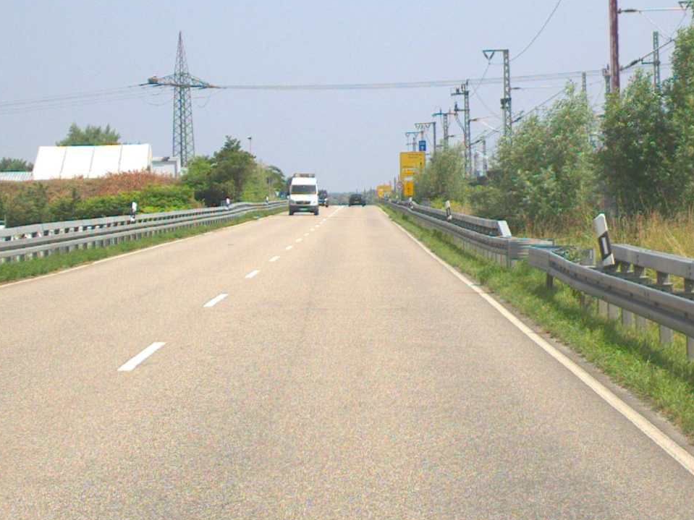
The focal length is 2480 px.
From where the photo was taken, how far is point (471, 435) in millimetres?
15808

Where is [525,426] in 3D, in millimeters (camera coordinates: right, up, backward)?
(1178, -1096, -16403)

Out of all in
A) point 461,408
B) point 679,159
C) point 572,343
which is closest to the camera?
point 461,408

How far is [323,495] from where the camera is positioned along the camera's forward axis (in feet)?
41.3

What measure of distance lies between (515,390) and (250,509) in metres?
7.39

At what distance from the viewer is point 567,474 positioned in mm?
13645

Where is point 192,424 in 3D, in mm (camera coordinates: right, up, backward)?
(-1014, -1074, -16328)

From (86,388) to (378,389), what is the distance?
2.26m

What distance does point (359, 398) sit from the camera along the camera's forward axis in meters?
18.4

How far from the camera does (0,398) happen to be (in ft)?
60.0

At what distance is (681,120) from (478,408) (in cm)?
3489

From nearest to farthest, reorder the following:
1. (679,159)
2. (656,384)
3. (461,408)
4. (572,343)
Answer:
1. (461,408)
2. (656,384)
3. (572,343)
4. (679,159)

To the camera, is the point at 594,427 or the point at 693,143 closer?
the point at 594,427

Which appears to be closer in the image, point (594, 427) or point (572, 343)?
point (594, 427)

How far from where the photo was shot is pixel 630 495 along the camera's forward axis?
12.6 meters

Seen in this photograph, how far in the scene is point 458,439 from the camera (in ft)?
50.7

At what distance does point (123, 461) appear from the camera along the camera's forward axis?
1417 cm

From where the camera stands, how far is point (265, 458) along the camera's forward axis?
14312 mm

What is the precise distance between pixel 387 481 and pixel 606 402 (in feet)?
16.6

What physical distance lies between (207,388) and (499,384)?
7.62ft

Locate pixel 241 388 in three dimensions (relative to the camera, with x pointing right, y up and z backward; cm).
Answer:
(-82, -99, -1917)

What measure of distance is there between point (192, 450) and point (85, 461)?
0.83 metres
